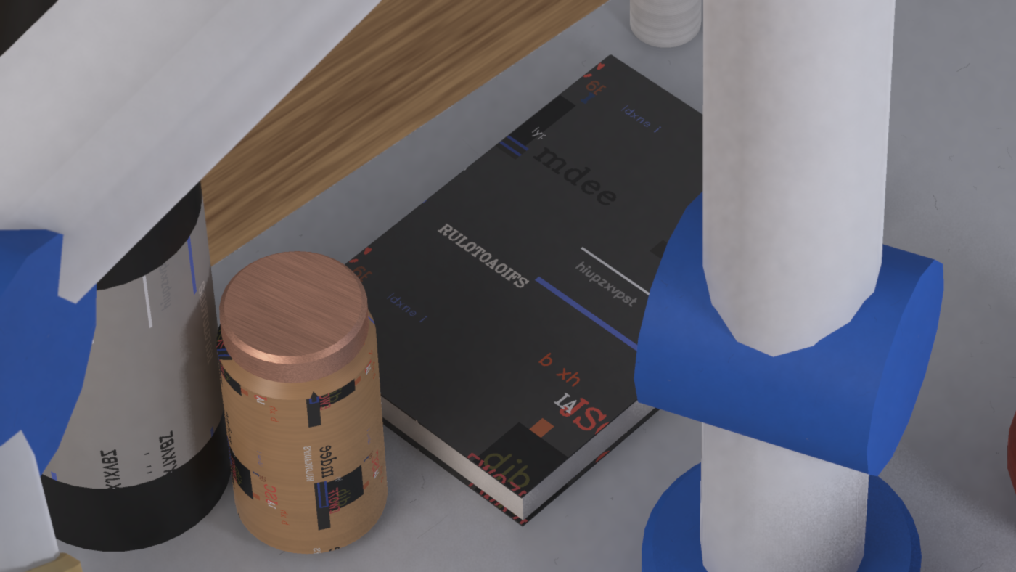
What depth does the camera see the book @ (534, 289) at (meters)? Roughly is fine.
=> 1.7 m
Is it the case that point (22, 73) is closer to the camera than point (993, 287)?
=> Yes
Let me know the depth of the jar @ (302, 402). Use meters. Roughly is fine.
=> 1.6 m
